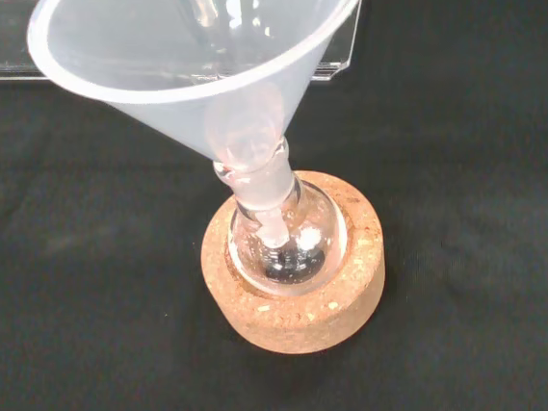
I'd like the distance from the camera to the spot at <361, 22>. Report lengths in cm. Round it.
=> 37 cm from the camera.
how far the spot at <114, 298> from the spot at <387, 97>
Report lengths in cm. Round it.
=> approx 18 cm
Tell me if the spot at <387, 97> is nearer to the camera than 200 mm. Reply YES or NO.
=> NO
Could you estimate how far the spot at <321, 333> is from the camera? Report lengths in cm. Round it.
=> Around 24 cm.
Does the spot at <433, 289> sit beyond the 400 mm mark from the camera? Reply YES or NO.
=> NO
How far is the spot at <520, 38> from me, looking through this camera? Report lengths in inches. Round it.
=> About 13 in from the camera.
